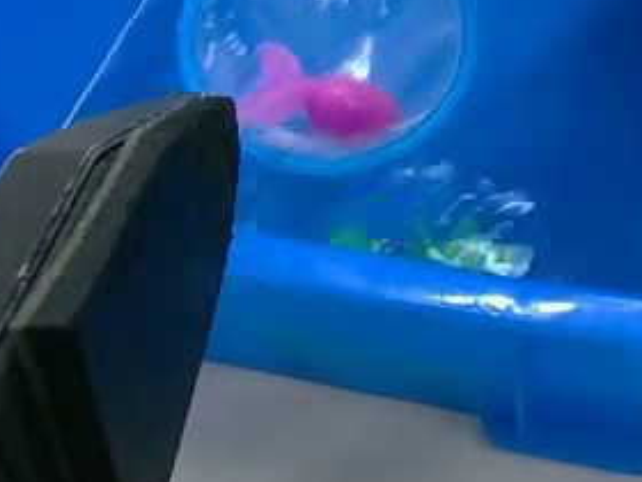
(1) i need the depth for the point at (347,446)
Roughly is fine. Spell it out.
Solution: twenty-two centimetres
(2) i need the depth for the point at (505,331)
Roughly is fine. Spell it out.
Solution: sixteen centimetres
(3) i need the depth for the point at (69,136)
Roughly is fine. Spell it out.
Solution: eight centimetres
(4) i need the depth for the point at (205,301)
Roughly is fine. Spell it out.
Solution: nine centimetres
